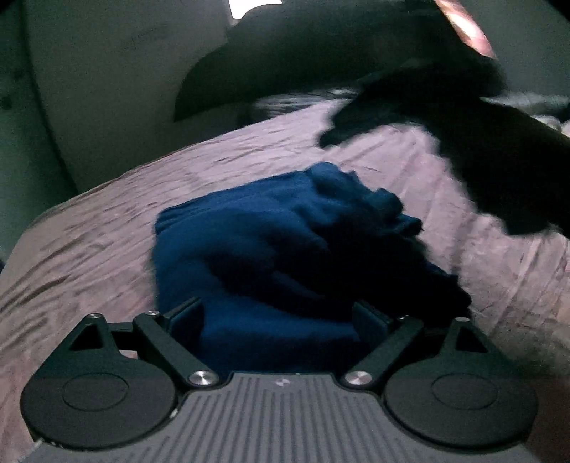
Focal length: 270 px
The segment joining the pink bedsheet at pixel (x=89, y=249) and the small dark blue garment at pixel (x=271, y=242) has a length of 31.3cm.
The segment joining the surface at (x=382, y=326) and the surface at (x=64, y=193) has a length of 164.2cm.
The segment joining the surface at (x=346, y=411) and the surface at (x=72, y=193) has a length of 171.6cm.
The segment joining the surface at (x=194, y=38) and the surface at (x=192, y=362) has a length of 169.1cm.
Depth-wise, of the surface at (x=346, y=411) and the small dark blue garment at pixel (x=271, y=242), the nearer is the surface at (x=346, y=411).
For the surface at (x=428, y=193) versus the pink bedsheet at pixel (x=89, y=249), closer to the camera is the surface at (x=428, y=193).
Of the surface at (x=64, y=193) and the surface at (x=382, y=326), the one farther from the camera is the surface at (x=64, y=193).
